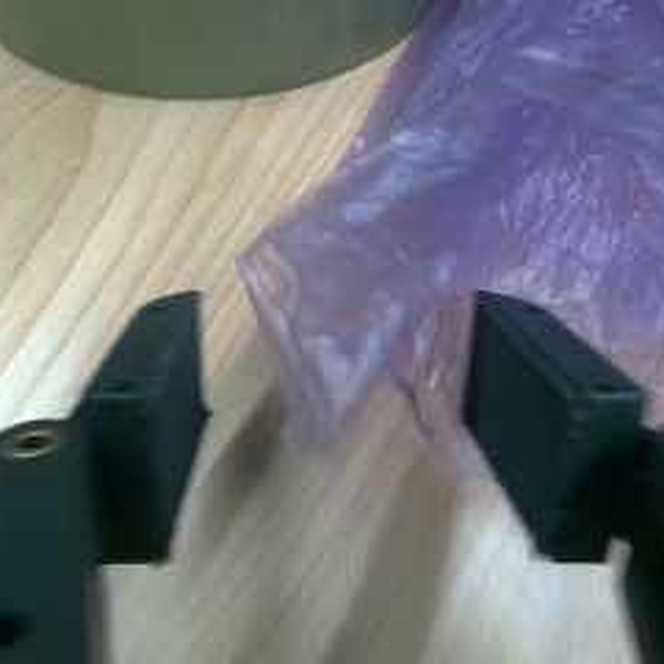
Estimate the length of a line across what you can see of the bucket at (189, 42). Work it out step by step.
Actual span ≈ 11.0 cm
Opposite edges: (9, 49), (385, 49)
Span in the image = 385 - 9 = 376 px
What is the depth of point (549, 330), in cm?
8.7
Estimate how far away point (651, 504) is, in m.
0.07
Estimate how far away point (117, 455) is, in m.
0.07
